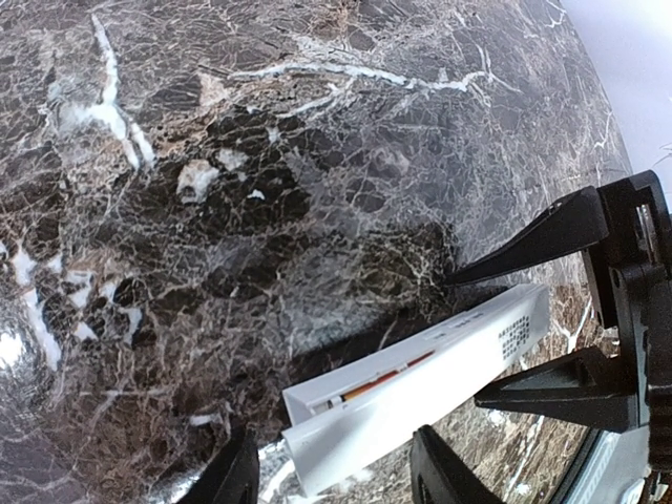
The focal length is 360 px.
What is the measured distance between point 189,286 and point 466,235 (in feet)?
0.46

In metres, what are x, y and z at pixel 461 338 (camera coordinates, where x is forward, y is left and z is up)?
(0.132, -0.052, -0.033)

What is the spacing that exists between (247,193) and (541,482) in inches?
11.82

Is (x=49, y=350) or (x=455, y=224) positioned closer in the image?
(x=49, y=350)

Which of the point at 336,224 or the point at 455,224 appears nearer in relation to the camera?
the point at 336,224

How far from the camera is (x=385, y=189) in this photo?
0.513 feet

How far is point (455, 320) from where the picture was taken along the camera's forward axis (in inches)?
6.15

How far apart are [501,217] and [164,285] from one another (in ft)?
0.61

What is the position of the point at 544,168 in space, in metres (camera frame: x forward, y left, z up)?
(0.240, -0.169, 0.066)

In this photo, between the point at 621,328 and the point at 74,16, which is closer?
the point at 74,16

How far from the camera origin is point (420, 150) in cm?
17.0

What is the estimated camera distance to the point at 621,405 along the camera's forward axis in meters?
0.10

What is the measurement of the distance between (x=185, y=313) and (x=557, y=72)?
1.323 ft

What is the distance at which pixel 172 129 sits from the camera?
11.3 cm

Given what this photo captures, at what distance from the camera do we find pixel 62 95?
0.307 feet

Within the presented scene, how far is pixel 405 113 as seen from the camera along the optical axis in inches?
6.63

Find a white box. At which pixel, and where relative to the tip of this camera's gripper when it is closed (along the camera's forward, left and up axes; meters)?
[420,389], offset (0.025, -0.030, 0.007)

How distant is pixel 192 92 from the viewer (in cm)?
11.8
